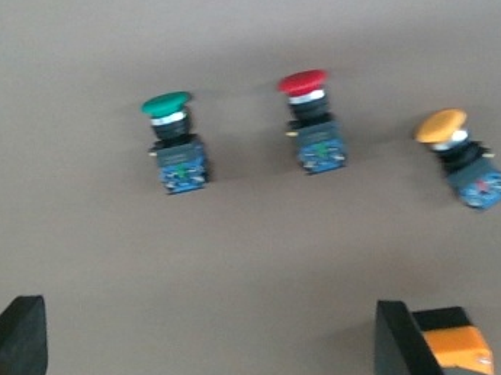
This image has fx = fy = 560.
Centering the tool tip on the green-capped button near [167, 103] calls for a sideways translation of 55 millimetres to the left.
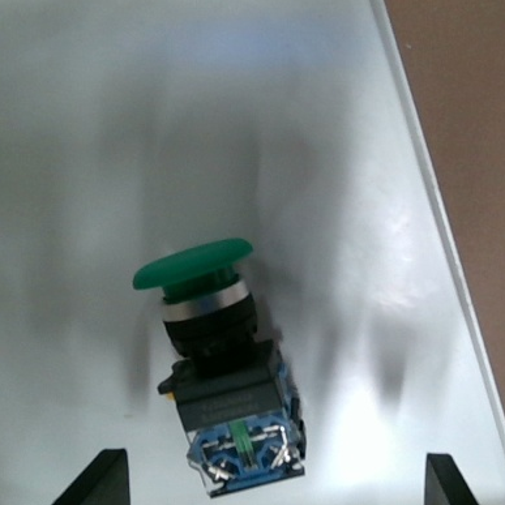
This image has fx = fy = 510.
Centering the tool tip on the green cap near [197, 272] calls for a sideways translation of 25 millimetres to the left.
